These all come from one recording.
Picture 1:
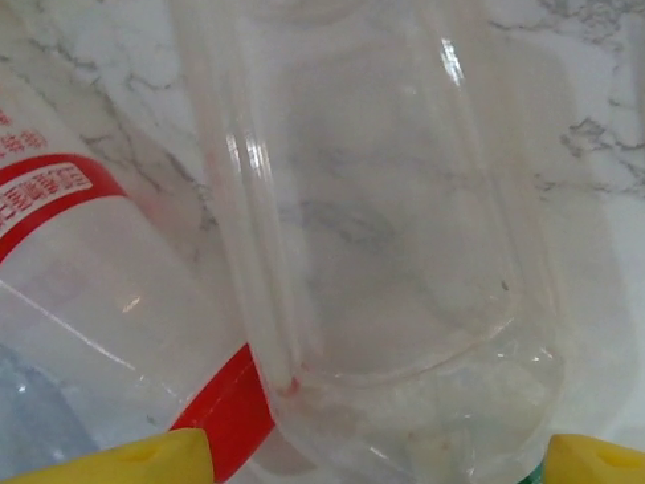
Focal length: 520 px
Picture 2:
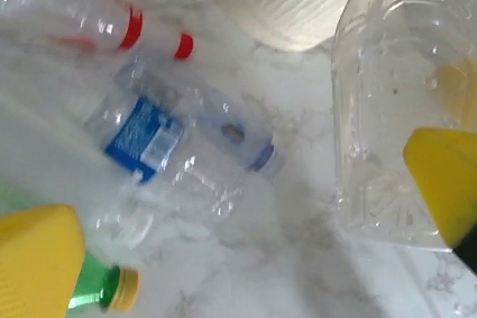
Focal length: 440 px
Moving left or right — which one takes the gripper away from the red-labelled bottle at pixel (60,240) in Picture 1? right
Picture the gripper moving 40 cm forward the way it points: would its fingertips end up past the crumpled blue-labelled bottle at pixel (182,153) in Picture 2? yes
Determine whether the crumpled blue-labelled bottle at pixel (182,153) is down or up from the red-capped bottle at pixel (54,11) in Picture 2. down
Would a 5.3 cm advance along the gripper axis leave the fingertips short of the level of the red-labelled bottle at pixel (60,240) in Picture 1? no
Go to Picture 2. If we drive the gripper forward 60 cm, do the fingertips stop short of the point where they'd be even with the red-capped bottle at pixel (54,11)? no
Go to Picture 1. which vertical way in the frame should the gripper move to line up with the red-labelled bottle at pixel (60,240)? up
